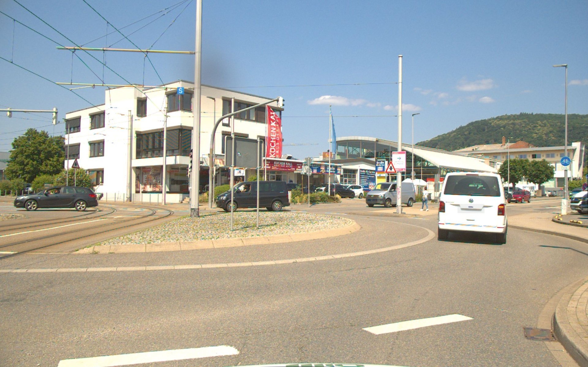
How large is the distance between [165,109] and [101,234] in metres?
30.6

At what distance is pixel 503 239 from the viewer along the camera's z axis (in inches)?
553

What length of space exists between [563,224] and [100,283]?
1883cm

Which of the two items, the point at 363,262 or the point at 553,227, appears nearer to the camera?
the point at 363,262

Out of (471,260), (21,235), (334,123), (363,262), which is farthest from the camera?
(334,123)

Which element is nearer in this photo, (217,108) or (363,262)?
(363,262)

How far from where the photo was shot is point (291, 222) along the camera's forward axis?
1766 cm

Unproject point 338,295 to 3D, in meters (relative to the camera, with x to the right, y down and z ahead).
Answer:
(0.55, 1.54, 6.95)

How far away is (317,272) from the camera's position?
879cm

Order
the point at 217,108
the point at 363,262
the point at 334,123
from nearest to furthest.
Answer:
the point at 363,262
the point at 334,123
the point at 217,108

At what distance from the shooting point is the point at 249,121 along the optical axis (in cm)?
5463

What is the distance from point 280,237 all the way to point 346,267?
392 centimetres

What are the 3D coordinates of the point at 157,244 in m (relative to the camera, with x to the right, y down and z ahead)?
(-3.25, 1.41, 11.40)

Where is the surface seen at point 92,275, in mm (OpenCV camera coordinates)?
(-3485, 1532, 8347)

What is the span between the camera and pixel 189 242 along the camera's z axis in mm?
11655

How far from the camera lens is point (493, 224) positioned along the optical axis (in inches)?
535

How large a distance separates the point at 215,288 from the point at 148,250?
15.2 ft

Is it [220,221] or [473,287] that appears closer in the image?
[473,287]

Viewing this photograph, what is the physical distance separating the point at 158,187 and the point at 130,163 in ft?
14.2

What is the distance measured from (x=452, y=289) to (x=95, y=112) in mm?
63686

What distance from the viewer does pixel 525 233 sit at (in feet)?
56.9

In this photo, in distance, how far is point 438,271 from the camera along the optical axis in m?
9.09

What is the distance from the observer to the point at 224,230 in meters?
14.3
